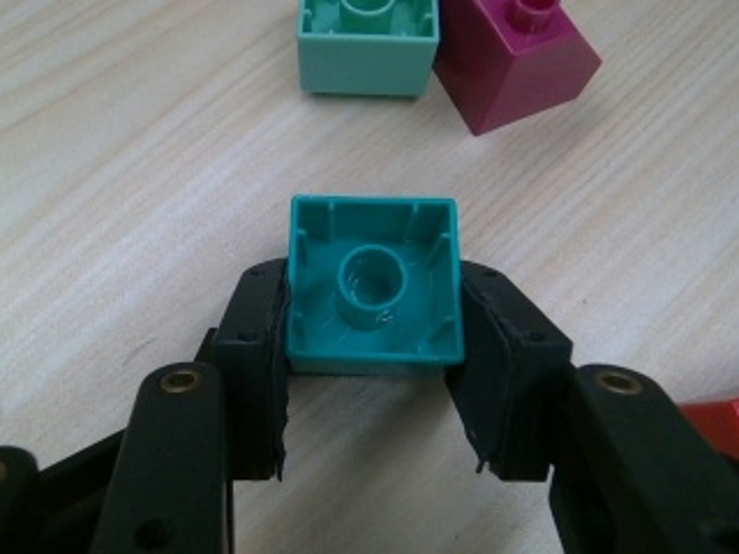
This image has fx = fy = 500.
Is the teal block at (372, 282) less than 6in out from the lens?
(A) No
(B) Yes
B
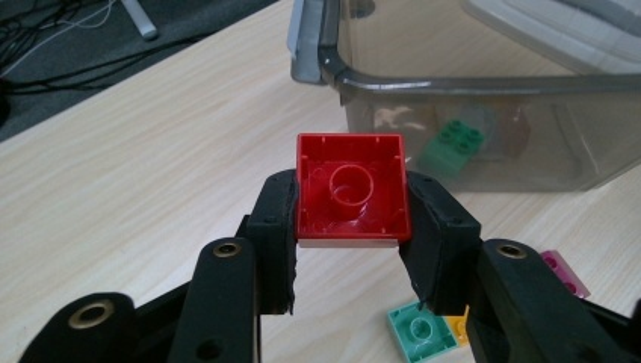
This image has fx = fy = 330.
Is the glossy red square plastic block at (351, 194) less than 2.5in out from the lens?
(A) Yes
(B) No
B
